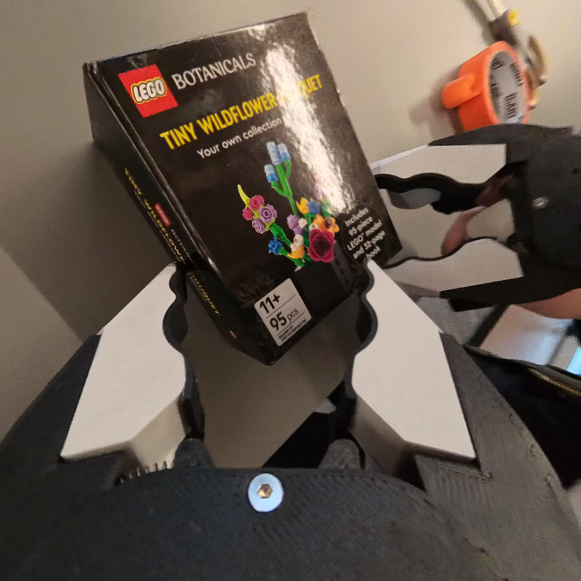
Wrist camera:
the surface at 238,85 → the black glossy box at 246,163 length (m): 0.033
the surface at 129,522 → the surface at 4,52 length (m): 0.197
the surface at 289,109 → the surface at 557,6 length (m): 0.587
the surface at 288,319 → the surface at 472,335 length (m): 1.877
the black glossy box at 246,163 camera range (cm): 12.7
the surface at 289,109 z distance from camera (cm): 13.8
